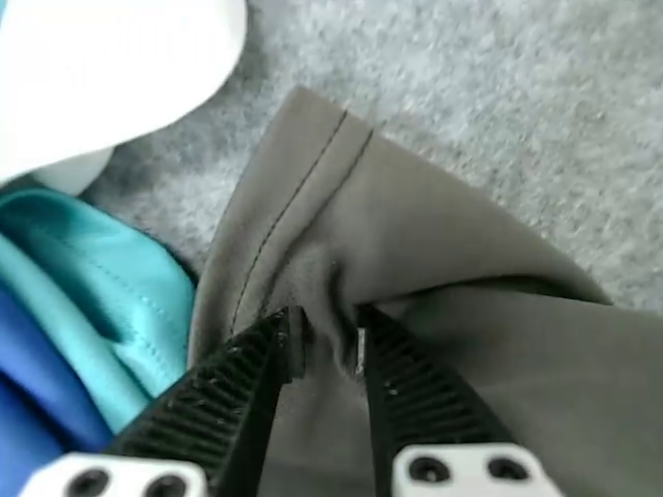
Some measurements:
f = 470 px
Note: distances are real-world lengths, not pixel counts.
Measure the straight-line distance from the spot at pixel (112, 238) to the spot at pixel (251, 432). -> 2.1 in
From this vantage point, how far off is the spot at pixel (248, 343)? -> 4.4 in
Please compute the straight-line distance between the spot at pixel (339, 101) and the spot at pixel (490, 429). -> 2.9 in
Estimate how far from the lens the spot at pixel (112, 238) is. -> 4.2 in
Find the depth of the spot at pixel (490, 429). -> 3.3 in
depth from camera for the spot at pixel (339, 101) -> 4.2 in
What's the straight distance from the spot at pixel (50, 141) over to the spot at pixel (351, 112)? -> 2.4 in
What's the camera's distance to the spot at pixel (50, 141)? -> 3.3 in
